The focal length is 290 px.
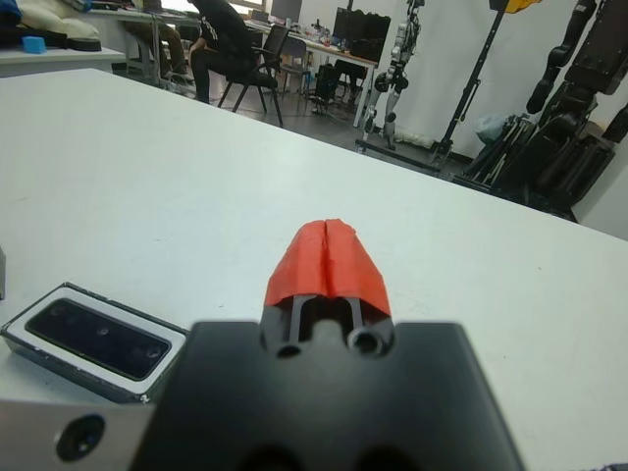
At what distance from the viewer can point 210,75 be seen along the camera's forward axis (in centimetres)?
296.5

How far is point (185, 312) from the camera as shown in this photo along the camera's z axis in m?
0.233

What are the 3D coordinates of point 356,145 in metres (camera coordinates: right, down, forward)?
(0.358, -1.163, 3.158)

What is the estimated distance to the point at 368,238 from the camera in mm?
375

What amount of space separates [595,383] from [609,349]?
69mm

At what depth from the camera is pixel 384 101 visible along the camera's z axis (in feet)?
10.733

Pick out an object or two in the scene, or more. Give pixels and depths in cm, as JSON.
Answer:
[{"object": "box", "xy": [93, 340], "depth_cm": 17.9}, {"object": "seated person", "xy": [221, 45], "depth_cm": 263.7}]

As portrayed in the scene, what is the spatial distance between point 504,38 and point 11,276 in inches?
146.78

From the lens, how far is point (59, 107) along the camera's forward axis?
19.96 inches

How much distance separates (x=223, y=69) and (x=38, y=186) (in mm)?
3012

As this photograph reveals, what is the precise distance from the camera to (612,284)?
412mm

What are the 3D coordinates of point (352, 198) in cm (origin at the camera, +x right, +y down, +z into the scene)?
(4.6, -8.5, 45.5)

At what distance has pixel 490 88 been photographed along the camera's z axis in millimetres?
2919

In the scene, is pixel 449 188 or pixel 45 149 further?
pixel 449 188

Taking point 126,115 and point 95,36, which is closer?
point 126,115

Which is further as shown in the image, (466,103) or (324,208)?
(466,103)

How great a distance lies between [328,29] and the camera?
3.797 m

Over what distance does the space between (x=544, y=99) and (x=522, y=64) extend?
1.554 metres
